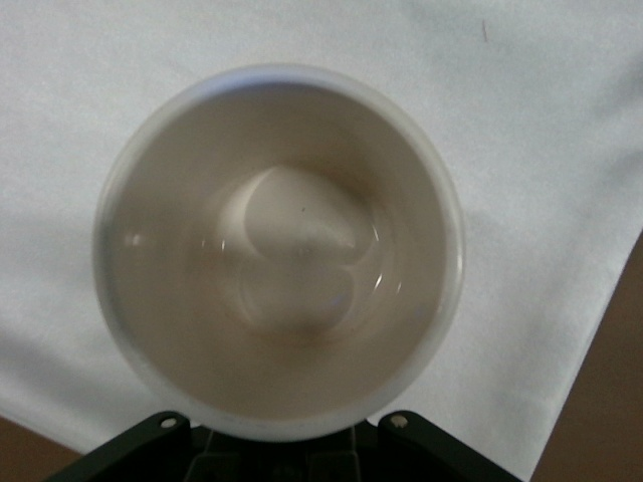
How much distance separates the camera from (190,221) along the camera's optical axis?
142 millimetres

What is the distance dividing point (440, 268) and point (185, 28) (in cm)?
17.8

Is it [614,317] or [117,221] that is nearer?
[117,221]

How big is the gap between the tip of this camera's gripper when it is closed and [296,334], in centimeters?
2.1

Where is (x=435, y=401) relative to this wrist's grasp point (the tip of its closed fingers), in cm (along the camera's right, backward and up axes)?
(6.6, -2.9, -1.9)

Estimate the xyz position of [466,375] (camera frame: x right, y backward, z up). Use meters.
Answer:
(0.071, -0.192, -0.066)

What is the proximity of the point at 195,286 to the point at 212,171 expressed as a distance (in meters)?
0.044

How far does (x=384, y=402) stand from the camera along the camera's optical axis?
4.23 inches

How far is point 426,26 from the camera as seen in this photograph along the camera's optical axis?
7.74 inches

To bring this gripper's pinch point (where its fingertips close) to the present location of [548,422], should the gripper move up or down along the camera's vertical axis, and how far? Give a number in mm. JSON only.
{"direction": "down", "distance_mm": 30}

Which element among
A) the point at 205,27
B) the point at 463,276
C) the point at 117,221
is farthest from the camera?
the point at 205,27

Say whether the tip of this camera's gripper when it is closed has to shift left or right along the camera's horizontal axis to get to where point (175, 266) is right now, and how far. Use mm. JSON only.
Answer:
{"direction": "left", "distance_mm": 41}

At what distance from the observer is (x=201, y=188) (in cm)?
13.9

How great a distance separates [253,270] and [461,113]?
0.129 meters

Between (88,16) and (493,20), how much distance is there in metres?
0.212

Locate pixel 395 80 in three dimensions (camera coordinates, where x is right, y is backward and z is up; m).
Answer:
(0.036, -0.197, 0.082)

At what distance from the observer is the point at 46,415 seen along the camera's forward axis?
0.202 meters

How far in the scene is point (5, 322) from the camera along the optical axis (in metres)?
0.204

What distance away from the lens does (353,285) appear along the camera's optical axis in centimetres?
17.4

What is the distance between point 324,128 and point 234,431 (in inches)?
3.71

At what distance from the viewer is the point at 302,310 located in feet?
0.570

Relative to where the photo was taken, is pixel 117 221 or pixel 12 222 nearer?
pixel 117 221

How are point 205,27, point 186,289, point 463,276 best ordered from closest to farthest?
point 186,289 < point 463,276 < point 205,27

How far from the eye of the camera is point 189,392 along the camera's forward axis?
0.314 ft

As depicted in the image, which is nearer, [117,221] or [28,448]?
[117,221]

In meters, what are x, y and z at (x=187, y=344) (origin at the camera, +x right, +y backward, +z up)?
(-0.042, -0.119, -0.032)
